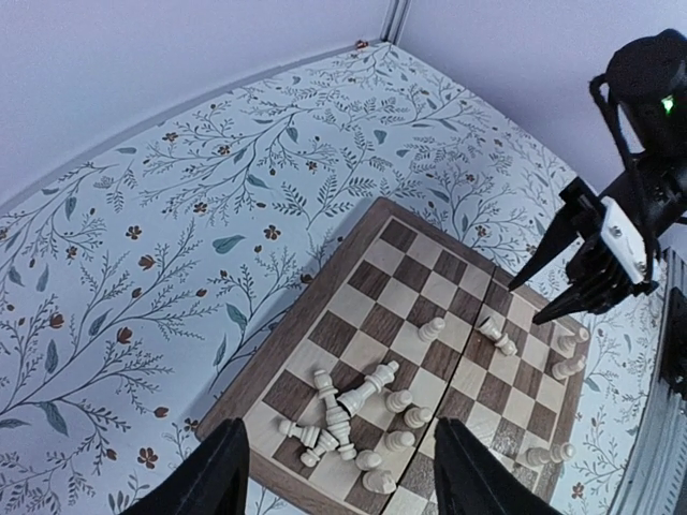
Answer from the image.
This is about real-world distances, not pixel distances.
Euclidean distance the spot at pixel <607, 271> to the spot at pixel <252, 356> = 24.1 cm.
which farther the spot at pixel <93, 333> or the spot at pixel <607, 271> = The spot at pixel <93, 333>.
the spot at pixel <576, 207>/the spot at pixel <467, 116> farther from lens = The spot at pixel <467, 116>.
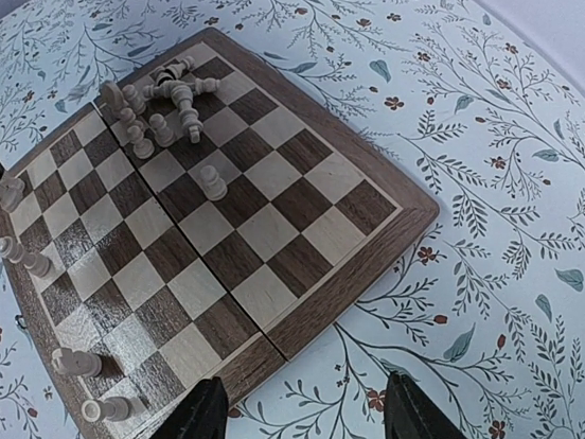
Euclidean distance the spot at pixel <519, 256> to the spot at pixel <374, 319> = 12.6 cm.
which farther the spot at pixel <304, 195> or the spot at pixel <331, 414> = The spot at pixel <304, 195>.
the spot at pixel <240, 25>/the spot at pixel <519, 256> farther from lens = The spot at pixel <240, 25>.
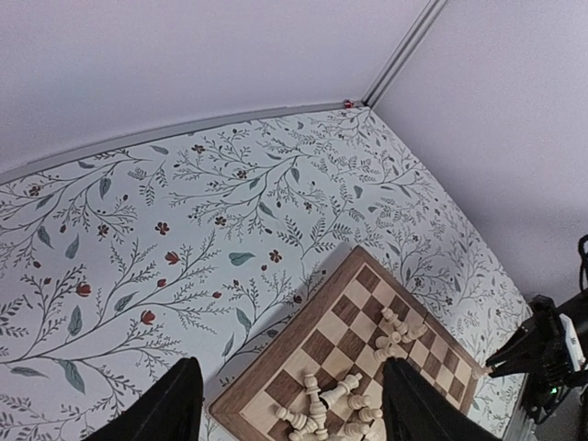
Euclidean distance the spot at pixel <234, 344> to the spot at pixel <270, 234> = 15.1 cm.
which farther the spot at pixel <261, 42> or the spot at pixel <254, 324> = The spot at pixel <261, 42>.
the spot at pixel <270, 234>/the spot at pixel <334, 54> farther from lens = The spot at pixel <334, 54>.
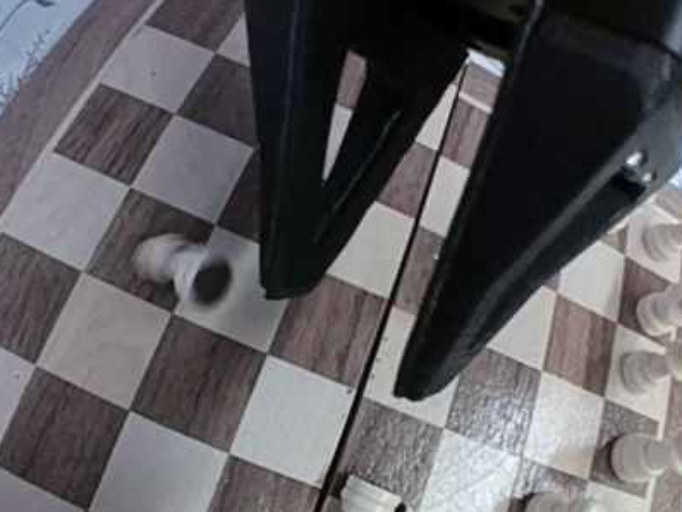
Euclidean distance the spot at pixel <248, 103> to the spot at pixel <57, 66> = 7.0 cm.
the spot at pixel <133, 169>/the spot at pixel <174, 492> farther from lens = The spot at pixel <133, 169>.
